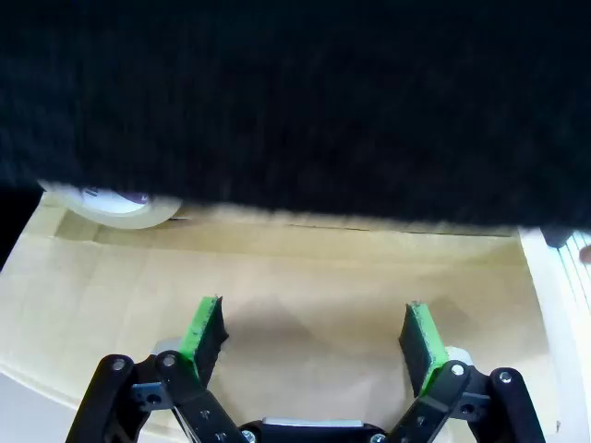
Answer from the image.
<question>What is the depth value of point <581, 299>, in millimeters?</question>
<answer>401 millimeters.</answer>
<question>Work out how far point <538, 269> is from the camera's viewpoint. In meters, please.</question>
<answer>The depth is 0.280 meters.</answer>
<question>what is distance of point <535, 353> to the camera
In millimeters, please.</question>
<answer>Close to 225 millimeters.</answer>
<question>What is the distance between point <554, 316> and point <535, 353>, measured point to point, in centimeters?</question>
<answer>About 5.2 centimeters apart.</answer>
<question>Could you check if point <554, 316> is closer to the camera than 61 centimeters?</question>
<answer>Yes.</answer>
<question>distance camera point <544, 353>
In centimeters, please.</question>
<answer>It's about 22.4 centimeters away.</answer>
